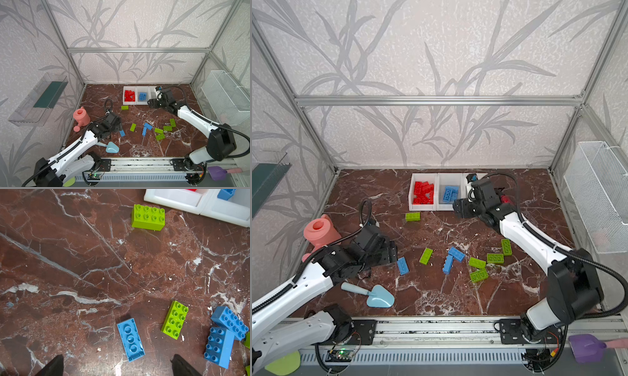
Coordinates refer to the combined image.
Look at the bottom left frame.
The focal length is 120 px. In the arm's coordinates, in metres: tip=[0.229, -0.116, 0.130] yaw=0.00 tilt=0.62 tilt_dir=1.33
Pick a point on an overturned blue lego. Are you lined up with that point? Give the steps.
Overturned blue lego: at (131, 339)
Going straight down, the gripper lands at: (104, 334)
Offset right in the picture ≈ 0.047 m
Offset up in the picture ≈ -0.009 m
Picture right, in the arm's axes = (cos(yaw), sin(yaw)) = (cos(0.00), sin(0.00)) = (1.000, 0.000)
Picture up, in the arm's axes = (-sin(yaw), cos(yaw)) = (0.000, 1.000)
Move = offset right · picture right + offset up · picture up = 0.047 · (1.000, 0.000) + (-0.009) · (0.000, 1.000) = (0.047, -0.009) m
New position = tip + move = (0.229, -0.116) + (0.047, -0.009) = (0.276, -0.125) m
Distance to move = √(0.047² + (-0.009)²) = 0.048 m
Lined up (within 0.02 m)? 0.048 ≥ 0.02, so no
